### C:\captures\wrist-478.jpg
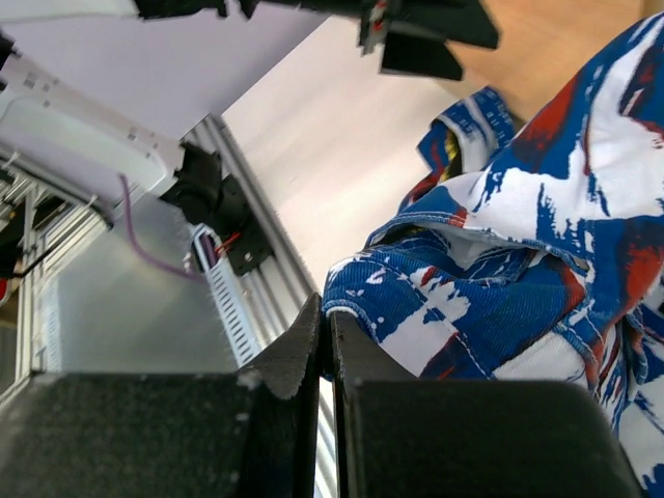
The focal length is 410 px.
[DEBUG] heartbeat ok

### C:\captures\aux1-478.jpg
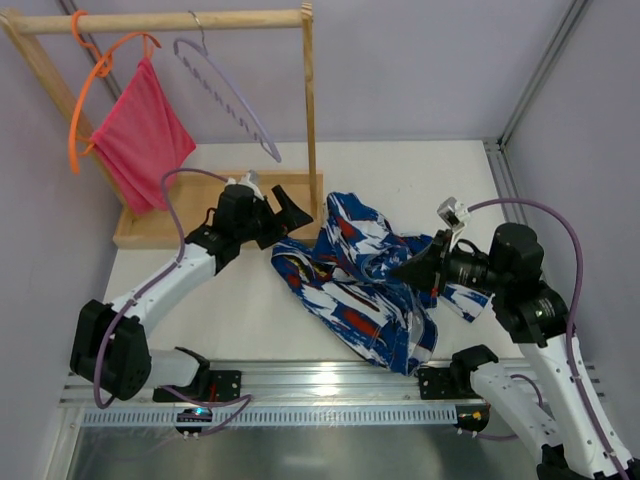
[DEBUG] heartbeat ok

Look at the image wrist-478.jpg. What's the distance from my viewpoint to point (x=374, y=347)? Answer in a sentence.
I'd estimate 91 millimetres.
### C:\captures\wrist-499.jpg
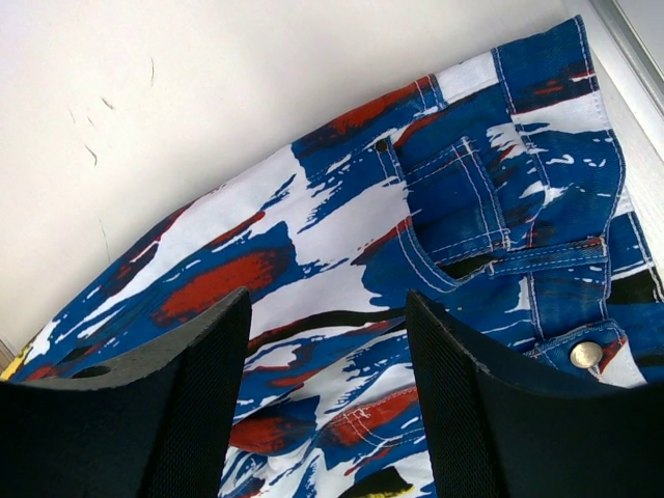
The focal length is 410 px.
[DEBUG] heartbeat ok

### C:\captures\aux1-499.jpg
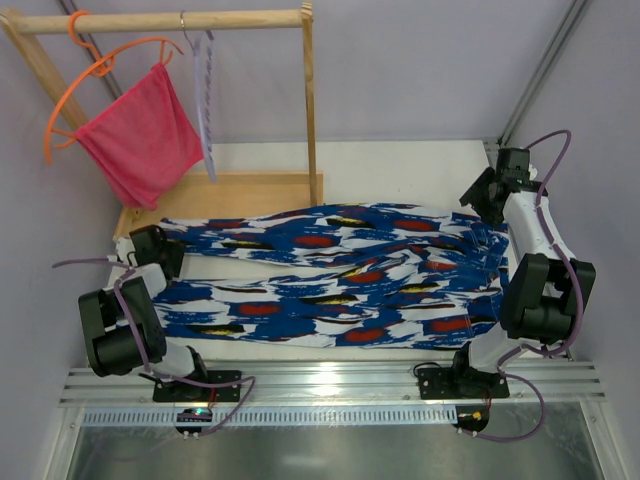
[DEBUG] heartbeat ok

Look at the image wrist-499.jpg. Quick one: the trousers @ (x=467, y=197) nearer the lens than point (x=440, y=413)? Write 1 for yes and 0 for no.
0
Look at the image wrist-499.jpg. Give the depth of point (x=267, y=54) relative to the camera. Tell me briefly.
248 millimetres from the camera.
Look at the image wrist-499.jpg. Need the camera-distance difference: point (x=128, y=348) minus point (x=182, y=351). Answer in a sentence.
Depth difference is 200 millimetres.
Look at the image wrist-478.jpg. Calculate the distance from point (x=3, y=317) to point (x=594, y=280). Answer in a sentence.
That's roughly 2874 millimetres.
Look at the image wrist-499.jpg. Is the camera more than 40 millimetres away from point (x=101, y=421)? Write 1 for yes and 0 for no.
1
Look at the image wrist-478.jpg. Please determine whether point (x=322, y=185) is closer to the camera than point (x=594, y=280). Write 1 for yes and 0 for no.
0
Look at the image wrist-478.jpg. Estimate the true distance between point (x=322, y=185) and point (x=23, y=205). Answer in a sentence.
I'd say 1056 millimetres.
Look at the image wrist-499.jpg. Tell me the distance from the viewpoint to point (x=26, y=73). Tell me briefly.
Maybe 299 millimetres.
